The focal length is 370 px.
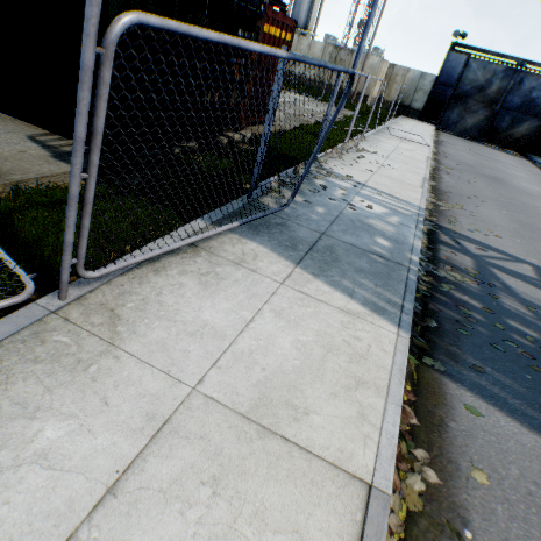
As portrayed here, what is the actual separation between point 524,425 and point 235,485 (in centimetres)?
293

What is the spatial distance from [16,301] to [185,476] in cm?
197

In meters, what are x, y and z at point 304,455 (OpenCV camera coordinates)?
(0.22, 1.22, 2.41)

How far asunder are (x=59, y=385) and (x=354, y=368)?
7.56 ft

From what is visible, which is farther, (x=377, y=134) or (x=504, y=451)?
(x=377, y=134)

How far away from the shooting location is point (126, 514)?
6.10ft

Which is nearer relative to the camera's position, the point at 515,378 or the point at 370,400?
the point at 370,400

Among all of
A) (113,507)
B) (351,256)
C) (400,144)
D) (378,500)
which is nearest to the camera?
(113,507)

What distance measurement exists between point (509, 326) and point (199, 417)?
4585 millimetres

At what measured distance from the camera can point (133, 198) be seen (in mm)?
5049

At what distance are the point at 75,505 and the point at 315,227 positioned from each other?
479 cm

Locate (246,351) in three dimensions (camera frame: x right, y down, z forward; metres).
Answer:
(-0.21, 0.69, 3.11)

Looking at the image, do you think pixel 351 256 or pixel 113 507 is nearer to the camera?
pixel 113 507

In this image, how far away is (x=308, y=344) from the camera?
3.40 m

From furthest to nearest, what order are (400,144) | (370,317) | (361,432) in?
(400,144)
(370,317)
(361,432)

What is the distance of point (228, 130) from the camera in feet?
33.5

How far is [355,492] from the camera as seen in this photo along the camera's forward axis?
228cm

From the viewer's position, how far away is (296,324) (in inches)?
142

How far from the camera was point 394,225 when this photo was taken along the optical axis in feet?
22.9

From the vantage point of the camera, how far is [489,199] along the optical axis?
12.3 m

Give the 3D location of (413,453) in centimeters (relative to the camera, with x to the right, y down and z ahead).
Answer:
(112, 144, 290)

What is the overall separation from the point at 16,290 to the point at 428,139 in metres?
23.4

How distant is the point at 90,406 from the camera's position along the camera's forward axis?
232cm
